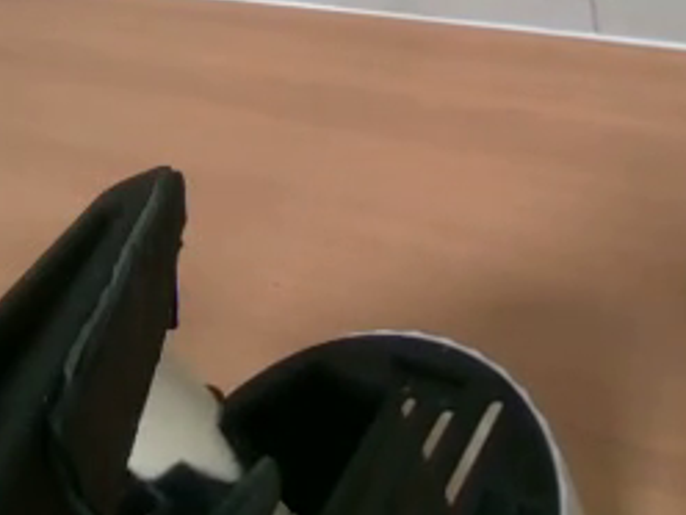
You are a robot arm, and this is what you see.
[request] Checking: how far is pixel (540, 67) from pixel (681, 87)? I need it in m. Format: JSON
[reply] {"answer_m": 0.104}
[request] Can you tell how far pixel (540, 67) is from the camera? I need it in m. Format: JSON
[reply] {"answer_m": 0.640}
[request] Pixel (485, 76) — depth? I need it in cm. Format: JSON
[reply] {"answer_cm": 65.7}
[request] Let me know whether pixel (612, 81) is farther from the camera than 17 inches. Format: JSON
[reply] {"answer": true}
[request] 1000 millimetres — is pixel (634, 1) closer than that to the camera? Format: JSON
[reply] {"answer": true}
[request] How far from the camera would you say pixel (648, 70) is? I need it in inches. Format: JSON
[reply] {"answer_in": 23.6}
